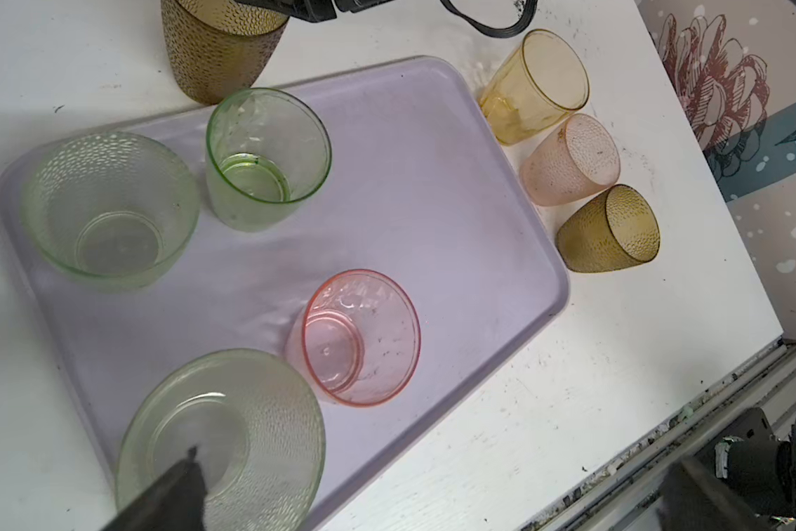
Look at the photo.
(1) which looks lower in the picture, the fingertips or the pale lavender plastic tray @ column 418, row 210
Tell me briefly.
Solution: In the picture, the fingertips appear lower than the pale lavender plastic tray @ column 418, row 210.
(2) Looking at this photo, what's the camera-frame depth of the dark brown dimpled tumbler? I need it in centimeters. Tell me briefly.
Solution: 28.1 cm, roughly.
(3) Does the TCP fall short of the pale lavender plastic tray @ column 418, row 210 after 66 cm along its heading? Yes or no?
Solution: No.
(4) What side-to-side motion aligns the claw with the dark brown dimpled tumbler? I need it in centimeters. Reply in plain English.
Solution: For the dark brown dimpled tumbler: 12.1 cm to the left.
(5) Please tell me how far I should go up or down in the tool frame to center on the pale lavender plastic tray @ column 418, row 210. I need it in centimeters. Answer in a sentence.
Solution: In gripper coordinates, the vertical correction needed to align with the pale lavender plastic tray @ column 418, row 210 is 10.1 cm down.
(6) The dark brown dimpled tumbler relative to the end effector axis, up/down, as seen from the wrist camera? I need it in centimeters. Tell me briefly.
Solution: 4.7 cm up in the wrist view.
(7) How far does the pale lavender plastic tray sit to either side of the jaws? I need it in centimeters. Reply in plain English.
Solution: 0.8 cm to the left to line up with the pale lavender plastic tray.
